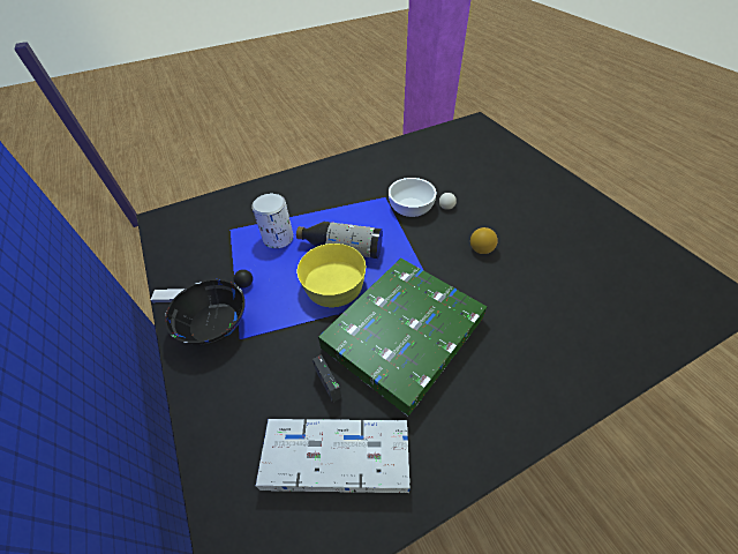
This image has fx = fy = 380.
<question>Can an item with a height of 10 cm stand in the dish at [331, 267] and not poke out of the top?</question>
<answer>no</answer>
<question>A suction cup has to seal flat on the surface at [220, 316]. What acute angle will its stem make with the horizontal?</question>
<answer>90 deg</answer>
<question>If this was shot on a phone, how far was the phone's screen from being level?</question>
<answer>40 deg</answer>
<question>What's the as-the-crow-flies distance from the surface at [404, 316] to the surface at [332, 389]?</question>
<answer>19 cm</answer>
